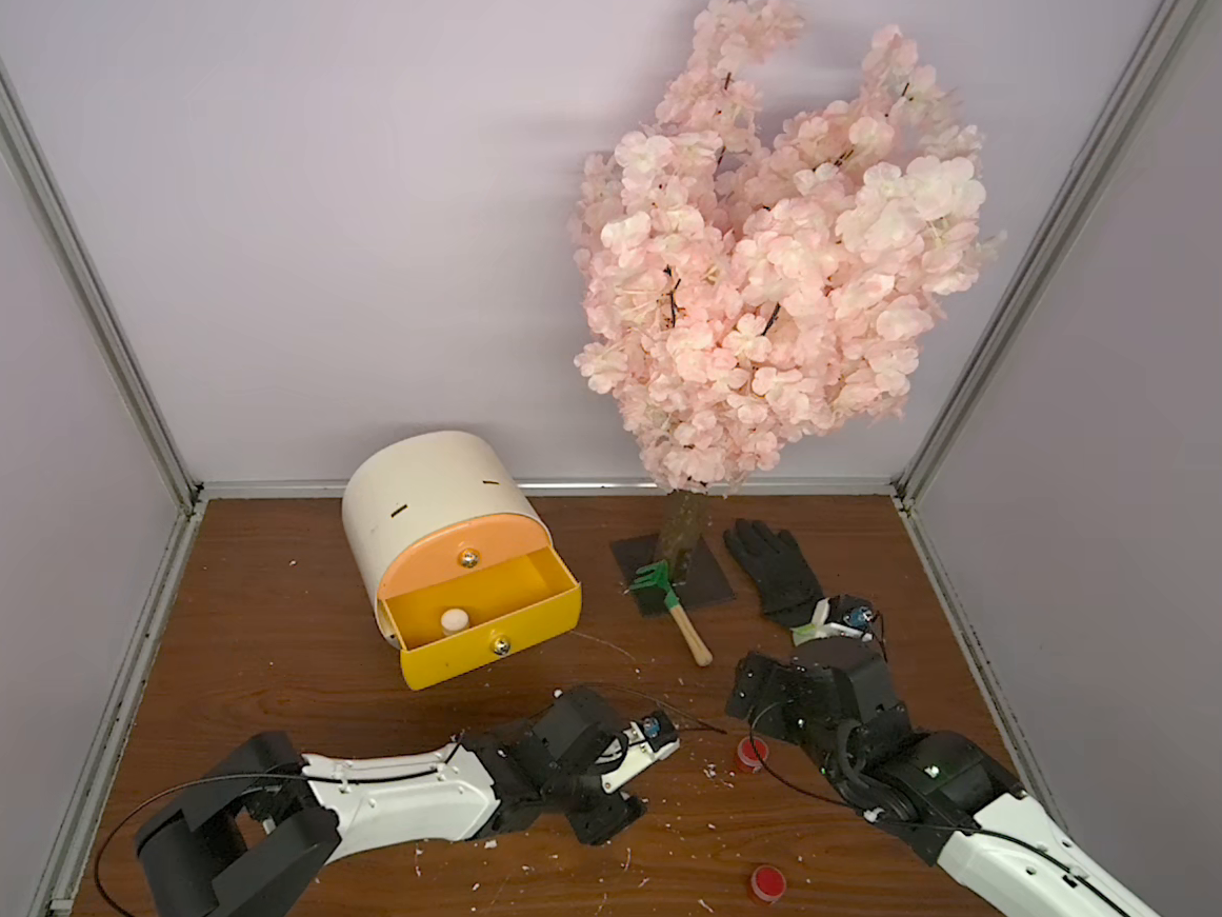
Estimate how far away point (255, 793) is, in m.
0.49
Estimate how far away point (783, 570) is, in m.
1.12
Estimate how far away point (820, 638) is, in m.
0.62
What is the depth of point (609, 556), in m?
1.15
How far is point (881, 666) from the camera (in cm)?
57.0
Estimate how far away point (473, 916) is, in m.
0.82
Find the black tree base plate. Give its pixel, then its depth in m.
(701, 581), 1.105 m
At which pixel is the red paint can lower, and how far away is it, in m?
(768, 881), 0.814 m
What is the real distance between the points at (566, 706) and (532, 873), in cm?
28.2
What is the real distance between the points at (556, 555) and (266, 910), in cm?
55.3
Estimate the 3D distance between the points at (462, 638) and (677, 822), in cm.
33.3
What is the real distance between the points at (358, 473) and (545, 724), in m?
0.43
